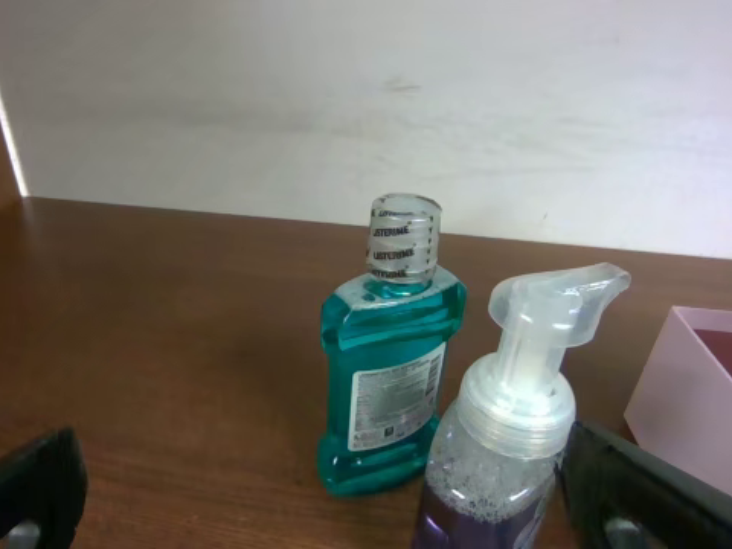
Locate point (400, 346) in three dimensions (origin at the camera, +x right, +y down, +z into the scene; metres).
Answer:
(0.016, 0.035, 0.239)

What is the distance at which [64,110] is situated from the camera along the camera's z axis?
60.9 cm

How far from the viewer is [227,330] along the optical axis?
1.392 feet

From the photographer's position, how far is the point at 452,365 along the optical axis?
40.3 cm

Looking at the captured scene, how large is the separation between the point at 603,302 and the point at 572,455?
0.101 m

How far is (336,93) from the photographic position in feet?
1.867

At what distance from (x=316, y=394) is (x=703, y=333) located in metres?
0.254

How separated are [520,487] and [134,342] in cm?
33.4

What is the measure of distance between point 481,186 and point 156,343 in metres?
0.405

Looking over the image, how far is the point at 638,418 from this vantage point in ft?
1.146

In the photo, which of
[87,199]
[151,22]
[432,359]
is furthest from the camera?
[87,199]

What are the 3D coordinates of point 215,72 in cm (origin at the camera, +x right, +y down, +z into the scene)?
(-17.8, -23.9, 57.2)

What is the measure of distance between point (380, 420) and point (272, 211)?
1.431 ft

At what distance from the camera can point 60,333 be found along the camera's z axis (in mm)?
405

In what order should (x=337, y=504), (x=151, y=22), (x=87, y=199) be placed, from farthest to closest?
(x=87, y=199), (x=151, y=22), (x=337, y=504)

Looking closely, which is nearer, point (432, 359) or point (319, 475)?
point (432, 359)

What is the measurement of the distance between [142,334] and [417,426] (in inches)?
10.13

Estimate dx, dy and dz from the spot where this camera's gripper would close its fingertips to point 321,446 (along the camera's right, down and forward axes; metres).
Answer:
(-0.018, 0.064, 0.185)

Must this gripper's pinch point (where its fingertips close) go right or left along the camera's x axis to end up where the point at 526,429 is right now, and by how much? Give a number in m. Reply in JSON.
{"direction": "right", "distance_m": 0.064}

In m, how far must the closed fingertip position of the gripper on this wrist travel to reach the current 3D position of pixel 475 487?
0.107

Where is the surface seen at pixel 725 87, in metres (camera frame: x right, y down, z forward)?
(0.363, -0.190, 0.528)

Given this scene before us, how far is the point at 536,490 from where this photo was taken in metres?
0.183

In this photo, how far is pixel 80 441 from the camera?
0.306 m

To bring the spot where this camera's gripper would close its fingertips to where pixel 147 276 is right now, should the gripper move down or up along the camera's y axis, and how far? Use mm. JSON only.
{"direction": "up", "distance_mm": 32}

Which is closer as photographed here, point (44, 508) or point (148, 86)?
point (44, 508)

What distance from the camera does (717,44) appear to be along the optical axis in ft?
1.676

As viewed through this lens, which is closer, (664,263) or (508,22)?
(508,22)
